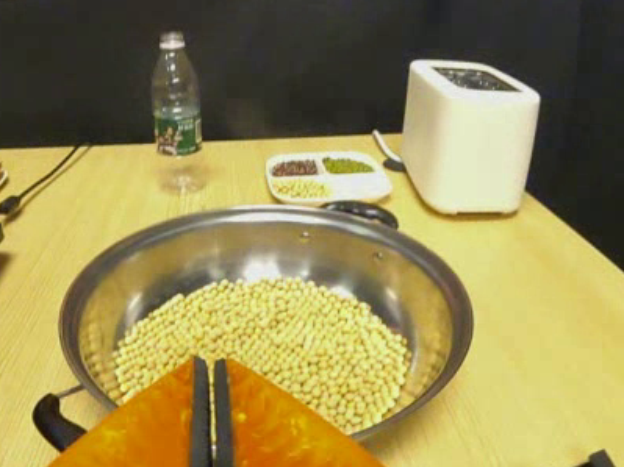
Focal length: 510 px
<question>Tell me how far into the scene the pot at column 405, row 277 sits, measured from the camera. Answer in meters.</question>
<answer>0.387</answer>
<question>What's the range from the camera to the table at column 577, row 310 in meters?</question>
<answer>0.410</answer>
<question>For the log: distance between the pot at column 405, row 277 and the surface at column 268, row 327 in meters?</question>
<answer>0.114</answer>
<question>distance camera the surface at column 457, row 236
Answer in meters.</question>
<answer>0.522</answer>
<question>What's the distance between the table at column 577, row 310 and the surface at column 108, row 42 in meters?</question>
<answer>0.784</answer>
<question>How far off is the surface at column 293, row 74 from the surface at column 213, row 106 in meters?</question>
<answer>0.151</answer>
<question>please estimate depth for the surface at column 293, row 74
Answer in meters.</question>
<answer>0.808</answer>
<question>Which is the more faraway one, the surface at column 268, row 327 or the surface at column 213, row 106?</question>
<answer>surface at column 213, row 106</answer>
